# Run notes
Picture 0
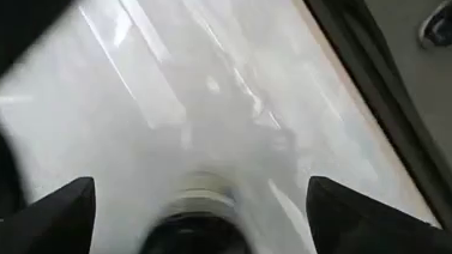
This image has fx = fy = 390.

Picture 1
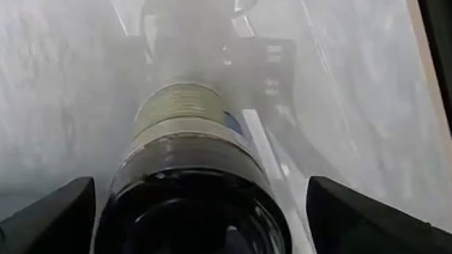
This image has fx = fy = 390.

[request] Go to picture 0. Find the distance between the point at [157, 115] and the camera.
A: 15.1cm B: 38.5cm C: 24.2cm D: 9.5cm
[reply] C
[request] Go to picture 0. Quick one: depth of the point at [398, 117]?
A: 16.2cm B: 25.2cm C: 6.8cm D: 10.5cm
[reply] B
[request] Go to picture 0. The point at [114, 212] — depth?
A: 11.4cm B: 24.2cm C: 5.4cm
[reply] B
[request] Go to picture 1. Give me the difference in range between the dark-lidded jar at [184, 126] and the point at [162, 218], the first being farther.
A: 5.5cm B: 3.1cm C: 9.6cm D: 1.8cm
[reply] B
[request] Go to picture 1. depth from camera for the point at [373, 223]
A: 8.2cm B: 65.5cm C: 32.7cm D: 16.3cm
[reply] A
